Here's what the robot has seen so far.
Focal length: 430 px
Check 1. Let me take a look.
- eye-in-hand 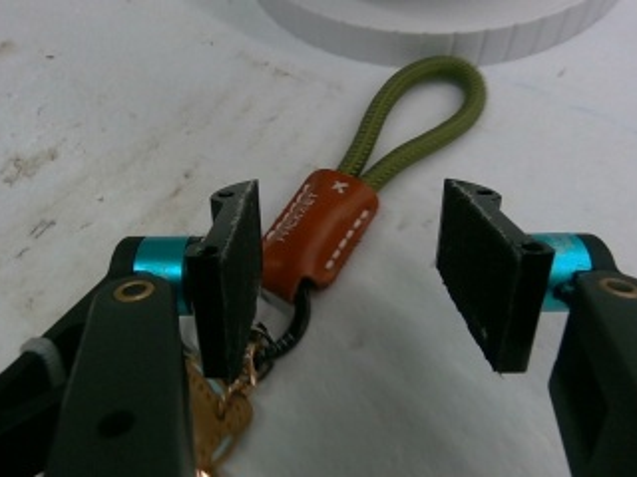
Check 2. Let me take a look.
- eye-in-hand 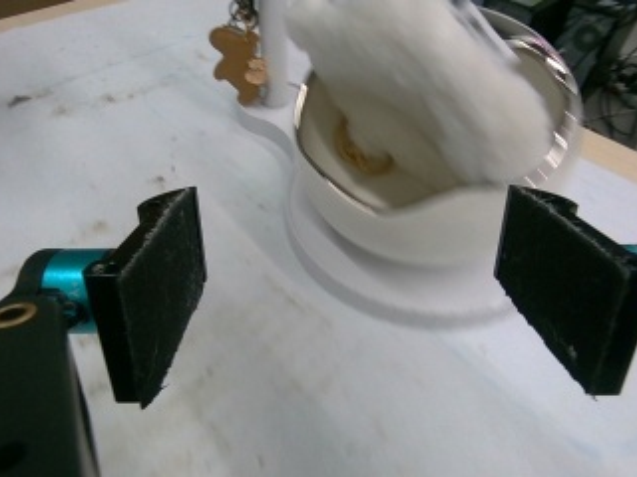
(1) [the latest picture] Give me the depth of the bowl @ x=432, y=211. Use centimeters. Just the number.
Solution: 17.0
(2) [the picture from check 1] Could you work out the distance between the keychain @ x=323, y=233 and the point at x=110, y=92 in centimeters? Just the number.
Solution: 11.4
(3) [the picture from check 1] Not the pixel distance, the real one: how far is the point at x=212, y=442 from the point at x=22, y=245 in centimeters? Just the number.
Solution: 9.3
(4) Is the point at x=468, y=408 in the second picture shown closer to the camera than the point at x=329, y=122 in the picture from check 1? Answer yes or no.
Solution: no
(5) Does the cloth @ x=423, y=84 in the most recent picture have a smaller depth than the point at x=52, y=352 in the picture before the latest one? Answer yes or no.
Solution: no
